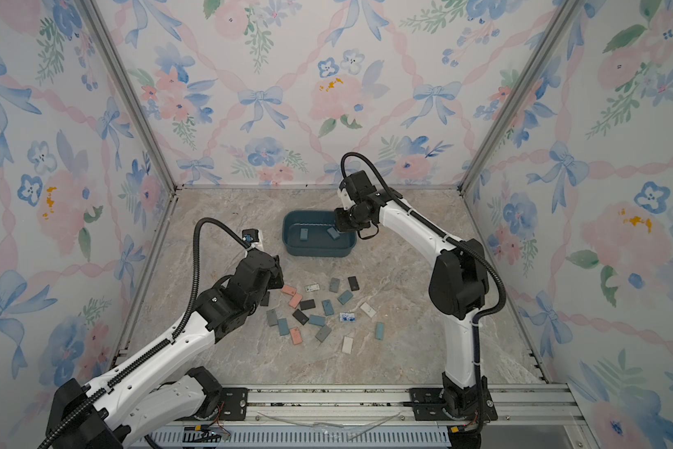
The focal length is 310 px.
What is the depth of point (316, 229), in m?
1.084
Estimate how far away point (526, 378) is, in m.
0.796
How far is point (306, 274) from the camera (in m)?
0.984
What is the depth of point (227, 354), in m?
0.832
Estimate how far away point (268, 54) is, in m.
0.881
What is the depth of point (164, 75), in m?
0.912
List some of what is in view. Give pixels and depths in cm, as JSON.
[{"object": "black eraser", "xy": [352, 281], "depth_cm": 96.5}, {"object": "white eraser", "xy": [370, 311], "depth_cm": 90.0}, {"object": "teal eraser", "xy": [379, 327], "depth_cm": 87.2}, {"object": "teal eraser", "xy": [320, 321], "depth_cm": 89.2}, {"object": "blue eraser", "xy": [329, 310], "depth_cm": 90.4}, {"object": "white eraser bottom", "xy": [347, 345], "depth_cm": 84.4}]
